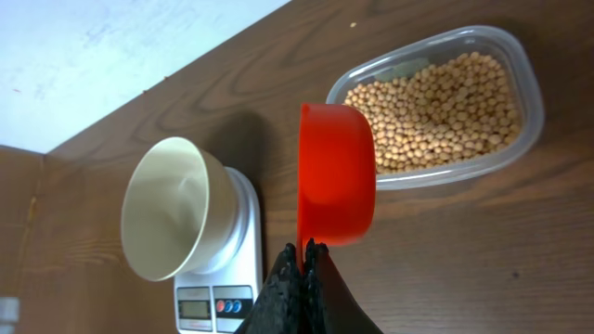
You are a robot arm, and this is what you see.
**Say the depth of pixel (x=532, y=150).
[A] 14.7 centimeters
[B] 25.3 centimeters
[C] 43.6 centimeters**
[B]

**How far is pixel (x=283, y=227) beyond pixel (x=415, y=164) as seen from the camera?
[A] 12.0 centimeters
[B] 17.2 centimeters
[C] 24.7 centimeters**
[A]

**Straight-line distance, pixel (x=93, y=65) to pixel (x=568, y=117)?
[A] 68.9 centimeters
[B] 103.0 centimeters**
[A]

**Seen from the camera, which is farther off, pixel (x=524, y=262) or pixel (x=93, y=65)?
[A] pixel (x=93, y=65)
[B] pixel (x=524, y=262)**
[A]

